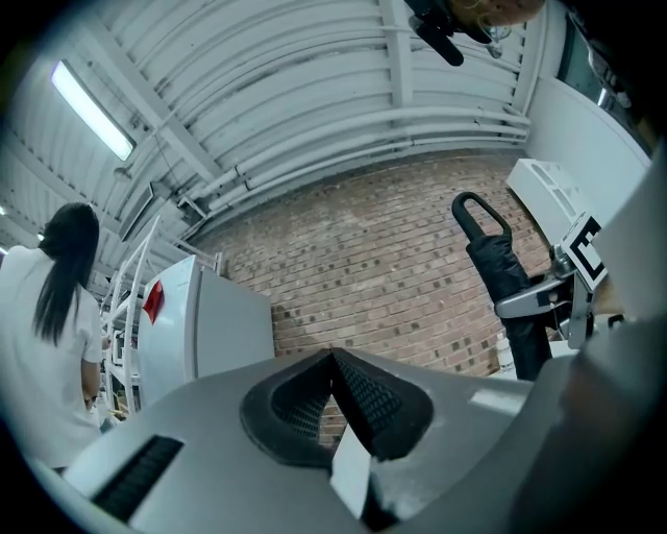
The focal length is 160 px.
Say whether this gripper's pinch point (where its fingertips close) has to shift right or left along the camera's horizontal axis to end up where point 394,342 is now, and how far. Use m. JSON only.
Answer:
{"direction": "right", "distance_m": 0.323}

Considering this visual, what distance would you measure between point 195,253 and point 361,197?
1.407 metres

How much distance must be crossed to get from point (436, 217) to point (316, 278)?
3.076 feet

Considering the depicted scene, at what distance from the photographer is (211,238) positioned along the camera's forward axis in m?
1.552

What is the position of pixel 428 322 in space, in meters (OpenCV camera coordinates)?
(0.522, 0.300, 0.744)

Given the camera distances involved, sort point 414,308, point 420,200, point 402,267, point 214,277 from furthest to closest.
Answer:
point 420,200
point 402,267
point 414,308
point 214,277

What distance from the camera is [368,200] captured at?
1.158 m

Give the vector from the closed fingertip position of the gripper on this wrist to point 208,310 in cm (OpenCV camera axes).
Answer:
(-47.3, 11.1, 38.9)

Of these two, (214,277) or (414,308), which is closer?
(214,277)

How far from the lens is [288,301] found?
0.998 metres

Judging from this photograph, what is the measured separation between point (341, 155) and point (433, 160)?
89.2cm

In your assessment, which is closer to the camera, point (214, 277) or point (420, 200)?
point (214, 277)

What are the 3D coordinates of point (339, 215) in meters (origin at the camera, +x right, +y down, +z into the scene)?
(0.058, -0.396, 1.170)

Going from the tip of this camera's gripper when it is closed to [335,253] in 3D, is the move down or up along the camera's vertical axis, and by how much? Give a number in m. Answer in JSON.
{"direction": "up", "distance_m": 0.141}

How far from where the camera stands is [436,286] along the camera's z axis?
804 mm

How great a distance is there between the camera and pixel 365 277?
93.2 centimetres

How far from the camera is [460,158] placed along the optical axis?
113.1cm

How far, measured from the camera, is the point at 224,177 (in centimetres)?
112.2

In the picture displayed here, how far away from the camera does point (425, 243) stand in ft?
3.000

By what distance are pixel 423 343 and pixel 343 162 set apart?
159.2 cm

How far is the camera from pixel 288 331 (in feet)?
3.022

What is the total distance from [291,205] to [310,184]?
11.96 inches

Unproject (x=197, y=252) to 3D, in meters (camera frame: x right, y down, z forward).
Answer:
(-1.068, -0.112, 1.032)

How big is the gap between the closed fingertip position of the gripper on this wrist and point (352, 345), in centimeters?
79.3

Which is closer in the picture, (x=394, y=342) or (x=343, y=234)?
(x=394, y=342)

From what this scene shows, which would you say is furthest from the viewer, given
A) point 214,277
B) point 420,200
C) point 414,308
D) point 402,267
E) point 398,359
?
point 420,200

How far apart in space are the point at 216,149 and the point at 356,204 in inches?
61.31
